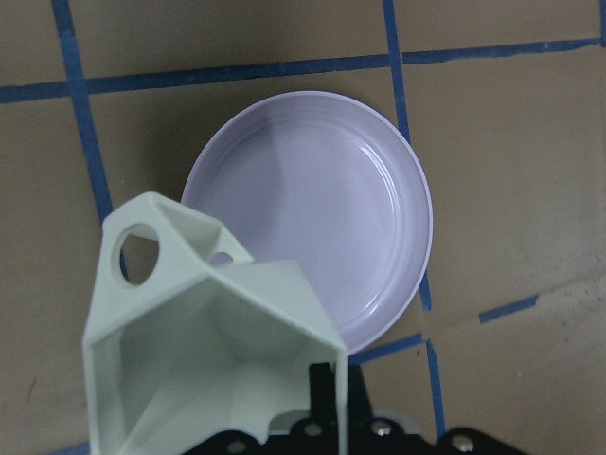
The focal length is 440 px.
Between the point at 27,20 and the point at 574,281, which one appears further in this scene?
the point at 574,281

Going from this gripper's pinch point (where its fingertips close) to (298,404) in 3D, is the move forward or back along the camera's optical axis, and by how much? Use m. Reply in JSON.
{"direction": "forward", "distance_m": 0.028}

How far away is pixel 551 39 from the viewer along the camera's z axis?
0.415 m

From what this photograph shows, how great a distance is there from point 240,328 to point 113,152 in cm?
15.7

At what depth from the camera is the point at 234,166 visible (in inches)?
12.29

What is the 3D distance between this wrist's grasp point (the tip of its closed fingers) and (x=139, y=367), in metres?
0.077

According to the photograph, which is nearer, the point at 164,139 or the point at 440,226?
the point at 164,139

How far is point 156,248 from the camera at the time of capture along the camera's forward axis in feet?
1.016

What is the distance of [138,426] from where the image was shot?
0.164 m

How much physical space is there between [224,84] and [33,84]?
12.1 cm

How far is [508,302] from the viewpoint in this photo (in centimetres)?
42.4

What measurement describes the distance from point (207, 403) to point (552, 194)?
0.388 meters

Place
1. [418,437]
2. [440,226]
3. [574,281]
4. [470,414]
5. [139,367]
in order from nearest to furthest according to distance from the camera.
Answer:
[418,437], [139,367], [440,226], [470,414], [574,281]

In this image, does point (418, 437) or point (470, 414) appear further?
point (470, 414)

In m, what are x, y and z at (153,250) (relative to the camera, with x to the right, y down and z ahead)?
(-0.108, 0.017, 0.309)

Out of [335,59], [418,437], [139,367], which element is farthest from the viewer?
[335,59]

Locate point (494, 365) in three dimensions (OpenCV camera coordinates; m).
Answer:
(0.182, 0.134, 0.424)

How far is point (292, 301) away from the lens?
0.180 m

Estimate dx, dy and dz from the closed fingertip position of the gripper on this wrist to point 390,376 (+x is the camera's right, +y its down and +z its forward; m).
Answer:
(0.061, 0.073, 0.224)

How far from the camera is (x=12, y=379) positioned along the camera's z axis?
11.18 inches

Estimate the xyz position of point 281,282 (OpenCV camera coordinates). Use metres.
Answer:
(-0.011, 0.024, 0.193)

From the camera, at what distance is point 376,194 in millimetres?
357

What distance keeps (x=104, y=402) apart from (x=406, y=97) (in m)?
0.314

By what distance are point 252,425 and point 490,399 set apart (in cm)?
32.4

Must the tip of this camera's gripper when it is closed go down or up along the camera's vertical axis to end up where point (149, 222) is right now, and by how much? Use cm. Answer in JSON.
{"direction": "up", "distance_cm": 6.0}

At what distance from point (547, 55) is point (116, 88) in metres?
0.383

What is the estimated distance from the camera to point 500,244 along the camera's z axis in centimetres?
41.4
